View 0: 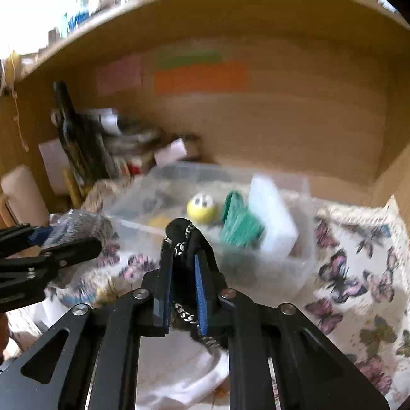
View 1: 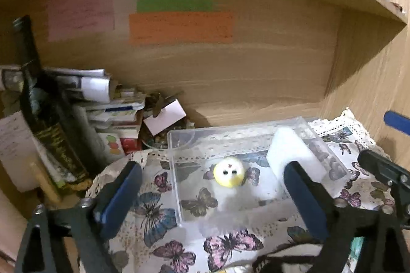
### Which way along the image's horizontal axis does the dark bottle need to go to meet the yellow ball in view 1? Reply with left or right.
right

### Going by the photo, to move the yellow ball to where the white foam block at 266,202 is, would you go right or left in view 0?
right

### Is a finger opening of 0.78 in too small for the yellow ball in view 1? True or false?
true

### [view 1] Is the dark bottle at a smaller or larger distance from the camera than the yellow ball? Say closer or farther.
closer

